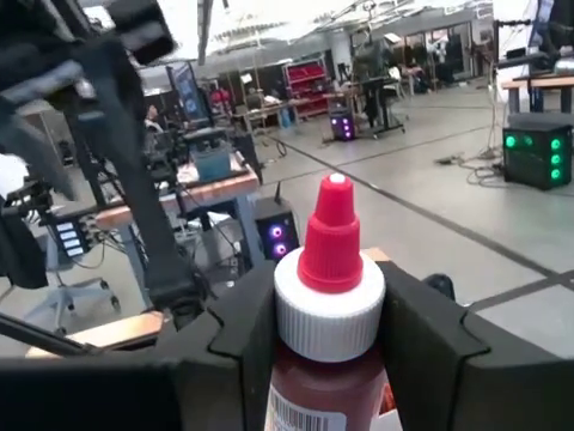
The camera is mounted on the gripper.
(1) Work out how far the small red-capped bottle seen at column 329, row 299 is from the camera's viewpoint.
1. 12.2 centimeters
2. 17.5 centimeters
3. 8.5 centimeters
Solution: 3.
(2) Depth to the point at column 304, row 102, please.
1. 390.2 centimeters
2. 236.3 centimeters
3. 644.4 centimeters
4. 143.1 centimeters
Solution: 3.
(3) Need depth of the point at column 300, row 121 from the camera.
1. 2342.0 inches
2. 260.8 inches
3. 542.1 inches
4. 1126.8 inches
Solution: 2.
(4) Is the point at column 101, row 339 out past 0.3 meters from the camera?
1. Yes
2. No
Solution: 1.
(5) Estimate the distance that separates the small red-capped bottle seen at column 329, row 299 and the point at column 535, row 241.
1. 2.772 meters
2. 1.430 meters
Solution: 1.
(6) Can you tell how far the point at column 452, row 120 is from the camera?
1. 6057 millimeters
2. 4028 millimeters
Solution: 1.
